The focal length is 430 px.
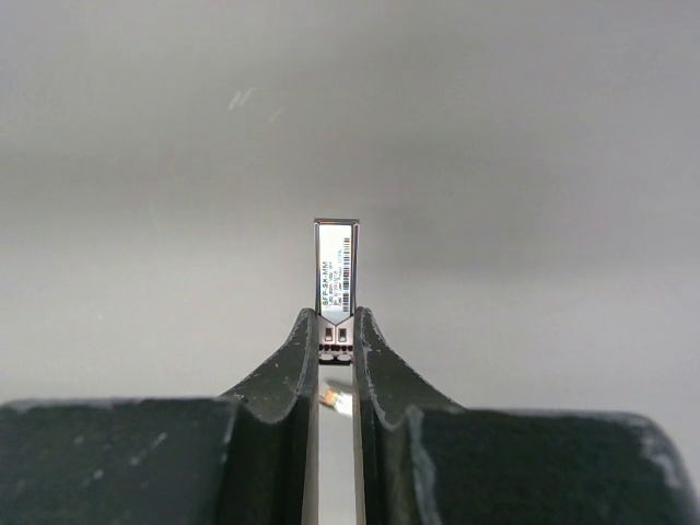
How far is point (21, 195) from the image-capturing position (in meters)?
0.201

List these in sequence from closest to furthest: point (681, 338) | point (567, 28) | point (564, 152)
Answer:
point (567, 28) < point (564, 152) < point (681, 338)

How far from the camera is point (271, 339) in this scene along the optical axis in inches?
9.41

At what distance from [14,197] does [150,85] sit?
8.6cm

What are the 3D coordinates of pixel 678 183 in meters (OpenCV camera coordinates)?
(0.174, -0.044, 0.224)

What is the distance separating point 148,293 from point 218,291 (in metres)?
0.036

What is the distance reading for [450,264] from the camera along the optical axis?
0.230m

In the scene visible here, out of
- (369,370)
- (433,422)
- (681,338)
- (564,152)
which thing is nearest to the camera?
(433,422)

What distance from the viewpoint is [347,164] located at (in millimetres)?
207

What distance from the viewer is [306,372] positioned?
3.76 inches

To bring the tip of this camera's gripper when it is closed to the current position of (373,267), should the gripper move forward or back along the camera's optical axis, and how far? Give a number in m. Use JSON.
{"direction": "forward", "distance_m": 0.078}

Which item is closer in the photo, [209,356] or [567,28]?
[567,28]

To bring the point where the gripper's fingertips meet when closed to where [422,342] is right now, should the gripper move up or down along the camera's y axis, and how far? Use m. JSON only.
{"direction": "down", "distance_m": 0.024}

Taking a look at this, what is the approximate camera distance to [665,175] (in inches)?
8.72

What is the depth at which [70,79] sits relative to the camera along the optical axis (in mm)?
185

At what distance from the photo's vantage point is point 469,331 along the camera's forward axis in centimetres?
24.7

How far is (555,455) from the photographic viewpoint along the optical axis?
0.032m

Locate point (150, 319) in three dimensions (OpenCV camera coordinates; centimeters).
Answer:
(-10.7, 2.9, 22.9)

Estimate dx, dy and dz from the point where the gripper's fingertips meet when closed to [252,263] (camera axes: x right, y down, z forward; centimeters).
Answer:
(-4.7, -2.2, 7.2)

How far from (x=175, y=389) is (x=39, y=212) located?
0.383ft

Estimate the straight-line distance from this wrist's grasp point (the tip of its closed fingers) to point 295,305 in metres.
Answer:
0.087

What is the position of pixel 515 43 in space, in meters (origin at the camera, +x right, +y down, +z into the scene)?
(0.075, -0.101, 0.193)

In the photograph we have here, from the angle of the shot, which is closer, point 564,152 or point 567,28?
point 567,28

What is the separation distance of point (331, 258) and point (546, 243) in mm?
149

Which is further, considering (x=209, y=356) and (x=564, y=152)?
(x=209, y=356)

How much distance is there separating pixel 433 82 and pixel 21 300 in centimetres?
23.4

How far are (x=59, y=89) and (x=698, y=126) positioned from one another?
0.304 metres
